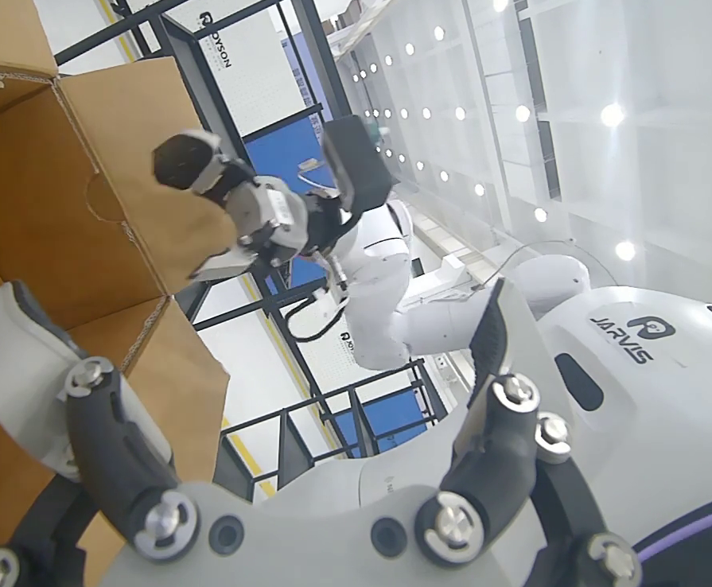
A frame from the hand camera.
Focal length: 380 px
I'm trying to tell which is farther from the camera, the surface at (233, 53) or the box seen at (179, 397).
The surface at (233, 53)

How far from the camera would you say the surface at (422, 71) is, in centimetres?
About 584.3 centimetres

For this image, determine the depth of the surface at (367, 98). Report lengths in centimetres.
About 629.3 centimetres

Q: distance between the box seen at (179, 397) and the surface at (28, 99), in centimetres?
About 29.7 centimetres

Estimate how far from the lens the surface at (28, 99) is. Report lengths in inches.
About 11.2 inches

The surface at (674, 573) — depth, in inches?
About 11.9 inches

